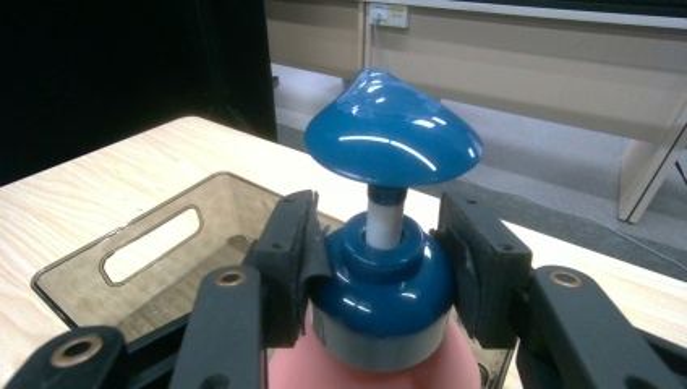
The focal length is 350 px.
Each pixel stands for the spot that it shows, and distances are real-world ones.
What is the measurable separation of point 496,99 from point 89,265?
5.008 ft

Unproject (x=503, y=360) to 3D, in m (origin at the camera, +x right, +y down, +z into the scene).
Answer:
(0.090, 0.094, 0.197)

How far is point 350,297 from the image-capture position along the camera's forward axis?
7.1 cm

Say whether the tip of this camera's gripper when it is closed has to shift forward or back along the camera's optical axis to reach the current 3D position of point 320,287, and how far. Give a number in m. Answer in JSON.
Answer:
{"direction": "back", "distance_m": 0.035}

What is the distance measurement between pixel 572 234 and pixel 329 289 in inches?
62.24

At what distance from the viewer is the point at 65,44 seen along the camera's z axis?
0.928 m

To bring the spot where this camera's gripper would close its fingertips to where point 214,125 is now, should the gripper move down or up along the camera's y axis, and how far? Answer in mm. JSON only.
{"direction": "up", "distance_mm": 119}

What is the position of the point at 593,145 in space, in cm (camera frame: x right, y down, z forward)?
(138.5, -27.3, 192.9)

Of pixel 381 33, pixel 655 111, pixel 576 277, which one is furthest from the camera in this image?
pixel 381 33

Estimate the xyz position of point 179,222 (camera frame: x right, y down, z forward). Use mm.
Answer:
(-176, 31, 377)

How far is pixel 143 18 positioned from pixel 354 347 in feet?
4.379

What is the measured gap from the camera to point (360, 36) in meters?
1.598

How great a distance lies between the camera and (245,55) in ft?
4.534

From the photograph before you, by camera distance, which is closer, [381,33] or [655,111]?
[655,111]

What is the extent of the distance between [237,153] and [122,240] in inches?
10.36

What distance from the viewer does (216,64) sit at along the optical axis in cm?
137.2

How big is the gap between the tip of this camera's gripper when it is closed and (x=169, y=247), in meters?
0.301

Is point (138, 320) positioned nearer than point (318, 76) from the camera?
Yes

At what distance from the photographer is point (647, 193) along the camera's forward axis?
1.306 meters

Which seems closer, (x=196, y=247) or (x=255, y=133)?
(x=196, y=247)

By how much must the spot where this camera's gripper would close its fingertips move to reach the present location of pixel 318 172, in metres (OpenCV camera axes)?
(-0.041, -0.035, 0.346)

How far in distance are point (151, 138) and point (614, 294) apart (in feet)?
1.989

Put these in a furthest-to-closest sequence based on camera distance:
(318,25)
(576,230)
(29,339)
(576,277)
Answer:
(318,25), (576,230), (29,339), (576,277)

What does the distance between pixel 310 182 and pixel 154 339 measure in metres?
0.379

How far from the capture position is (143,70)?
1.149m

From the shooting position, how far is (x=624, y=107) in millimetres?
1243

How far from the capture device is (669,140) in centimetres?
119.9
